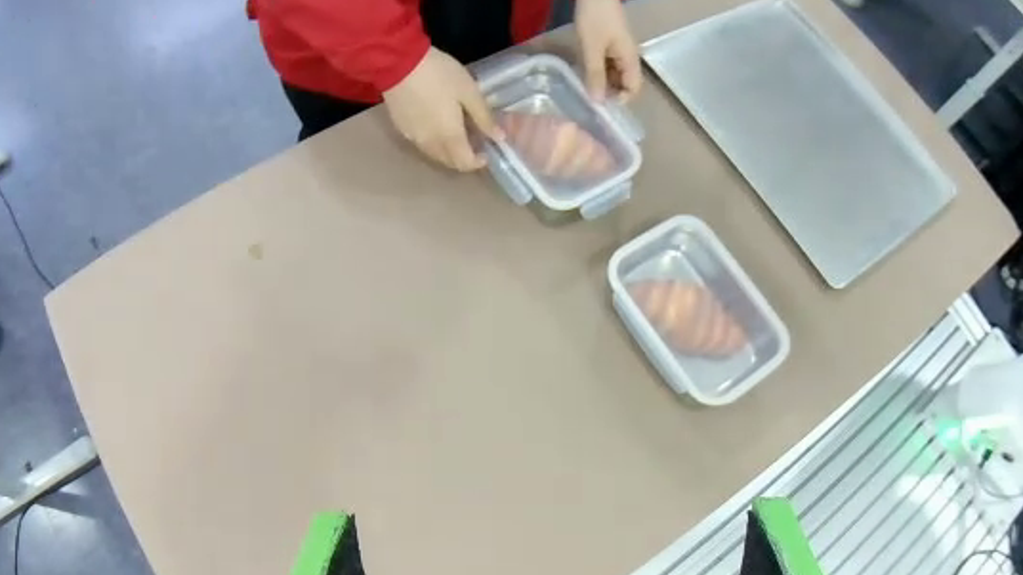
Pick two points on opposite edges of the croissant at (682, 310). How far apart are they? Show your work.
Physical span ≈ 11.1 cm
Edges: (658, 282), (724, 358)
Span in pixels = sqrt((724 - 658)^2 + (358 - 282)^2) = 101 px
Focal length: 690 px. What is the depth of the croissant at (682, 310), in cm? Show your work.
Distance = focal length * physical span / span in pixels = 690 * 11.1 / 101 = 75.8 cm
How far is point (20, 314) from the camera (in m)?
1.445
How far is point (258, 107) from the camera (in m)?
1.729
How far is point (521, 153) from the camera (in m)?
0.788
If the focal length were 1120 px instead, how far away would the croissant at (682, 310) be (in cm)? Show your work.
Distance = focal length * physical span / span in pixels = 1120 * 11.1 / 101 = 123.1 cm
